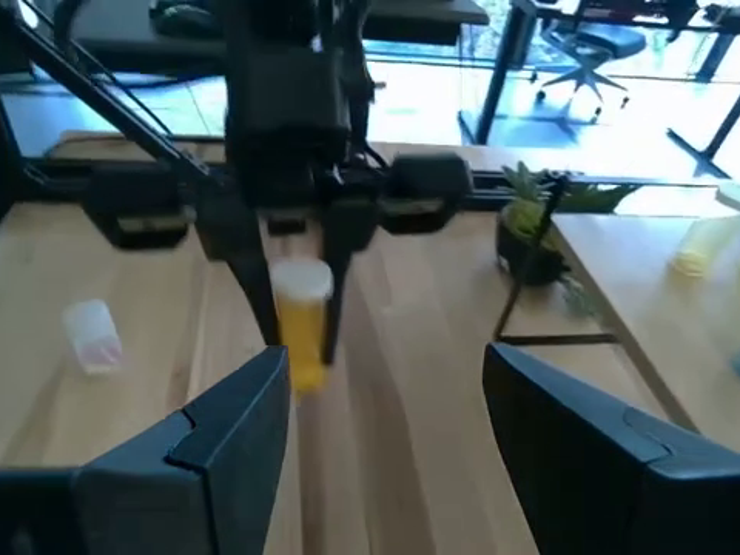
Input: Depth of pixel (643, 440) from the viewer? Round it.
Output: 7 cm
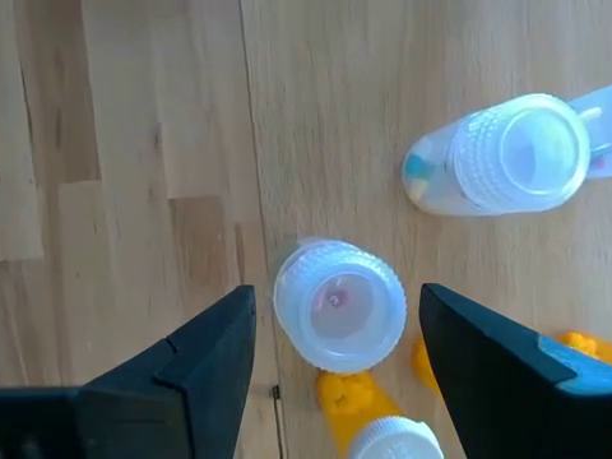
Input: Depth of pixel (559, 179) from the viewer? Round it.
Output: 11 cm
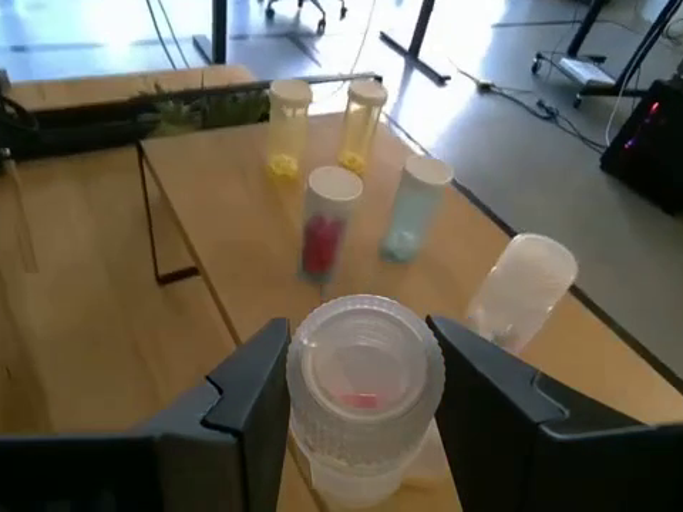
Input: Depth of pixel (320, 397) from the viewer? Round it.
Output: 9 cm
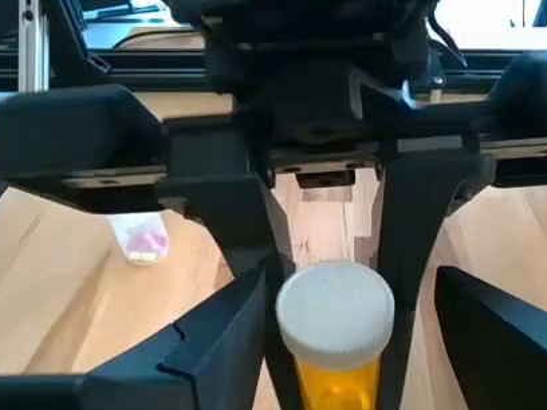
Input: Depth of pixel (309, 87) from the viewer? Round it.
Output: 11 cm
